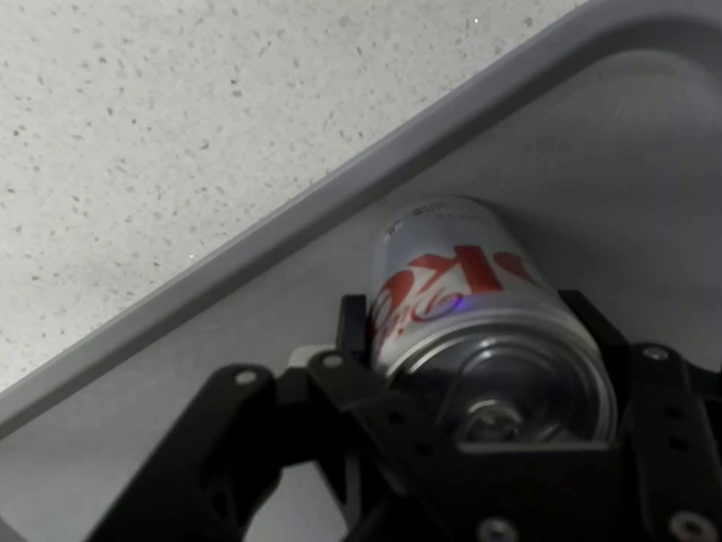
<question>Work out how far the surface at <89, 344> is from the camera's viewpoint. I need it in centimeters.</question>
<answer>23.4</answer>
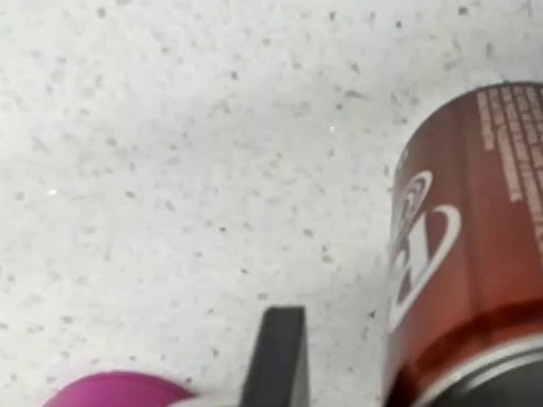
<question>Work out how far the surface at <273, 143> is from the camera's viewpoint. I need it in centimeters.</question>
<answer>21.9</answer>
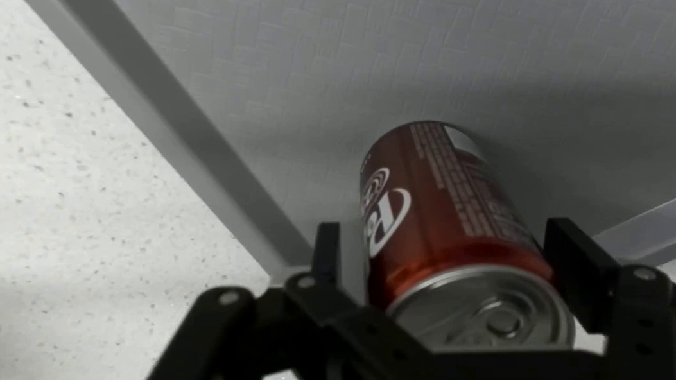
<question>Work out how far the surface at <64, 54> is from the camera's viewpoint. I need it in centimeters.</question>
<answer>19.6</answer>
